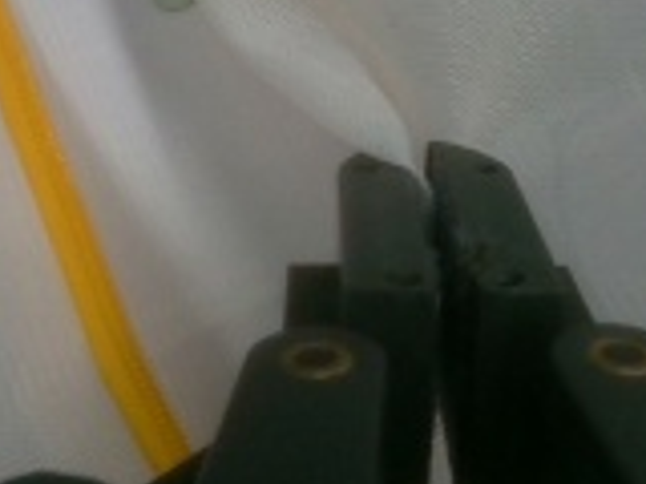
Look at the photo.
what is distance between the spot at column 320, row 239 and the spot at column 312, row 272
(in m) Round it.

The spot at column 320, row 239 and the spot at column 312, row 272 sit about 0.02 m from each other.

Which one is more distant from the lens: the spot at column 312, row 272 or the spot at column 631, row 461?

In terms of distance to the camera, between the spot at column 312, row 272 and the spot at column 631, row 461 the larger belongs to the spot at column 312, row 272.

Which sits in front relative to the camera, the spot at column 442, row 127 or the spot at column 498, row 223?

In this photo, of the spot at column 442, row 127 and the spot at column 498, row 223, the one closer to the camera is the spot at column 498, row 223.

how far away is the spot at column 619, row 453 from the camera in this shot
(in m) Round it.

The spot at column 619, row 453 is at a depth of 0.06 m.

